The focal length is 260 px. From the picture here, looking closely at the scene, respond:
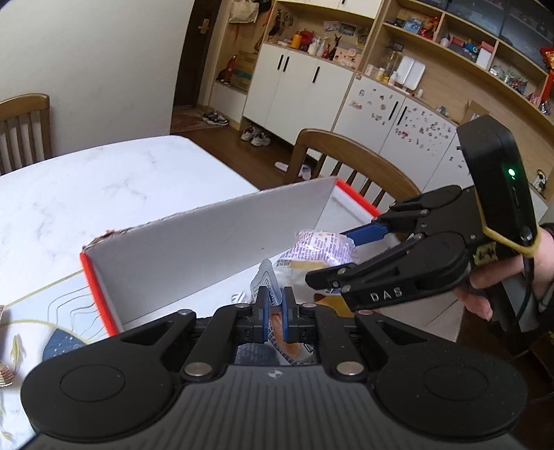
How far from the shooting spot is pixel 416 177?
1.54 meters

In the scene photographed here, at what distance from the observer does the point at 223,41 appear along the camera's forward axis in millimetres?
2258

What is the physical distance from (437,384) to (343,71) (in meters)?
2.03

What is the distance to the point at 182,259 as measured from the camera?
21.1cm

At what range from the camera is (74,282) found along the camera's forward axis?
21.4 centimetres

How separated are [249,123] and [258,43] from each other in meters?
0.87

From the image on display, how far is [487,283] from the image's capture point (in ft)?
0.42

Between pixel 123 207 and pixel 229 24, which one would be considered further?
pixel 229 24

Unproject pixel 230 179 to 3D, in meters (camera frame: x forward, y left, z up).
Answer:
(0.441, 0.077, 0.089)

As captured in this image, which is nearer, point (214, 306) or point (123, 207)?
point (214, 306)

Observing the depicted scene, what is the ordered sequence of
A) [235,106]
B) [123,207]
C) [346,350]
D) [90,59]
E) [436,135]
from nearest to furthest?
[346,350], [123,207], [90,59], [436,135], [235,106]

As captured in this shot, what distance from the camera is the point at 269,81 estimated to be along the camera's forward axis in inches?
81.42

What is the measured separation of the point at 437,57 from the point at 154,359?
2.21 m

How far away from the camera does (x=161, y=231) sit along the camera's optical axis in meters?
0.18

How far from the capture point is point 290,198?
267 mm

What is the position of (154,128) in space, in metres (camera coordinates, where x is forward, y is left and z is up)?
(1.095, 0.584, 0.497)

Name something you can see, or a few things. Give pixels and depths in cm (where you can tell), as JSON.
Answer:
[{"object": "white cardboard box", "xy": [208, 239], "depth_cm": 22.0}, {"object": "clear snack packet", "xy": [267, 277]}, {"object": "patterned mat", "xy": [59, 312], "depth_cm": 18.3}]

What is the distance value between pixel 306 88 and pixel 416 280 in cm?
209.9
